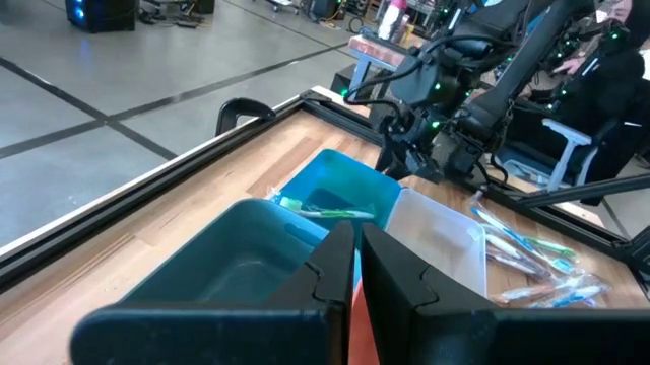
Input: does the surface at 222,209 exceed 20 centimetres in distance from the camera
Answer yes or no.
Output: yes
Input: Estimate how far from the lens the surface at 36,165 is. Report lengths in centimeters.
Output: Estimated at 151.9 centimetres.
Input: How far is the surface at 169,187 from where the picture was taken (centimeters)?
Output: That's 42.2 centimetres.
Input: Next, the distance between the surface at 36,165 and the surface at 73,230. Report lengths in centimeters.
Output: About 163.8 centimetres.
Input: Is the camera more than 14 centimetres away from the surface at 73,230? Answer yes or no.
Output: yes
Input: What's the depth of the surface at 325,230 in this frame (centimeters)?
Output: It's roughly 33.3 centimetres from the lens.
